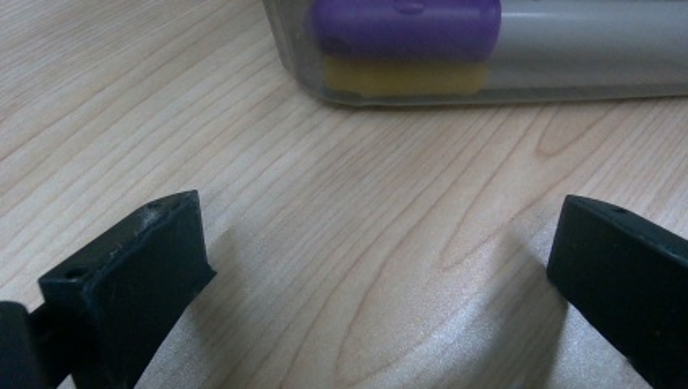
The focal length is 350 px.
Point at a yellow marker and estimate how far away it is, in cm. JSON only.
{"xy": [369, 76], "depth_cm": 10.5}
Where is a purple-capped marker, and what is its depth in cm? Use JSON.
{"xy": [362, 28], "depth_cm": 8.6}
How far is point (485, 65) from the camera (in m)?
0.102
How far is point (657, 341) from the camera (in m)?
0.060
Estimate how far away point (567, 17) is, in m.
0.093
